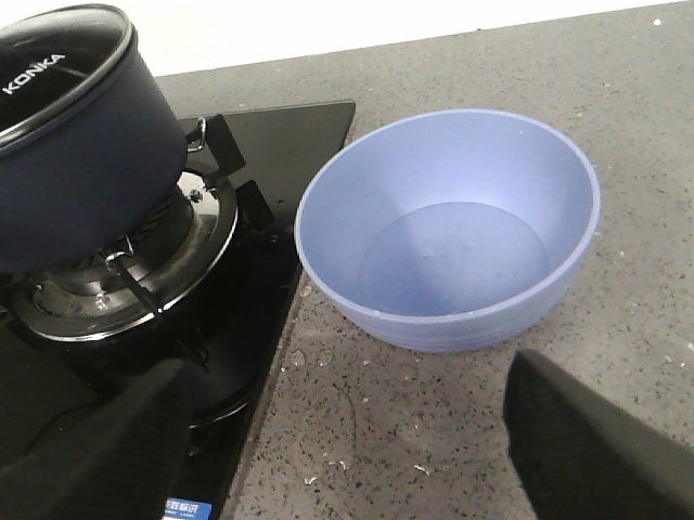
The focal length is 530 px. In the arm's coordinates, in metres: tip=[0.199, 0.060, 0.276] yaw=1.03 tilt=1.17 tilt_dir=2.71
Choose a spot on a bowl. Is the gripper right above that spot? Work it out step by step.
Bowl: pixel (450, 232)
Where the gripper would land: below the image
Gap right in the image ≈ 0.031 m
Gap up in the image ≈ 0.177 m
Image right, in the arm's axes = (cos(yaw), sin(yaw)) = (cos(1.03), sin(1.03)) = (0.515, 0.857)
Image up, in the arm's axes = (-sin(yaw), cos(yaw)) = (-0.857, 0.515)
Move = gap right × image right + gap up × image up = 0.031 × (0.515, 0.857) + 0.177 × (-0.857, 0.515) = (-0.136, 0.118) m
New position = tip + move = (0.199, 0.060) + (-0.136, 0.118) = (0.063, 0.178) m
Length of the move = √((-0.136)² + 0.118²) = 0.180 m
Lined up (within 0.02 m)? 0.180 ≥ 0.02, so no
